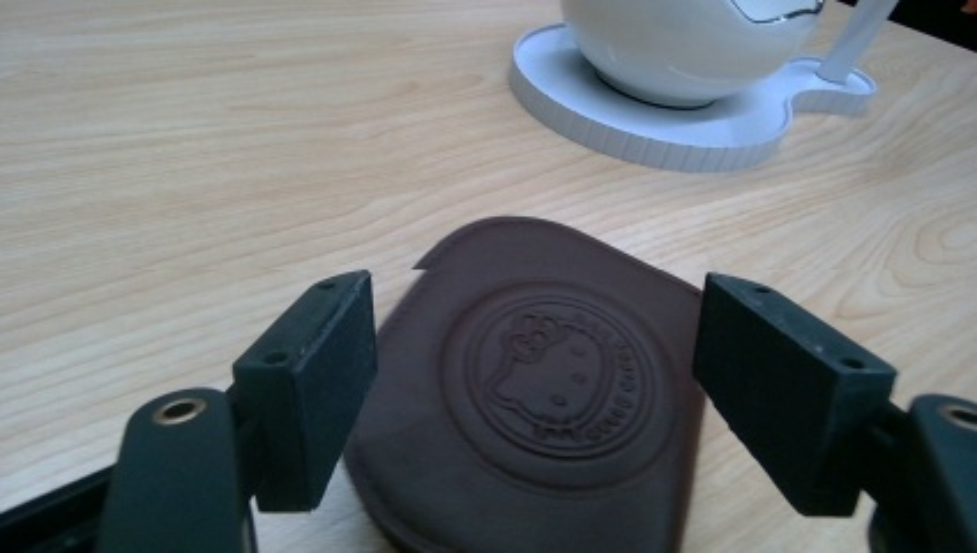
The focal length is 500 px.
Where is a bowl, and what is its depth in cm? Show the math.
Pixel: (680, 44)
Edge pixels: (584, 54), (793, 54)
Size in pixels = 793 - 584 = 209 px
True size ≈ 10.3 cm
Depth = focal length × true size / size in pixels = 500 × 10.3 / 209 = 24.6 cm
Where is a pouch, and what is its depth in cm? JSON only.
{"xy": [554, 473], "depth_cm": 10.9}
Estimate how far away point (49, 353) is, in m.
0.142
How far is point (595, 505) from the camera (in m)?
0.106
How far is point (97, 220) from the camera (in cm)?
18.0
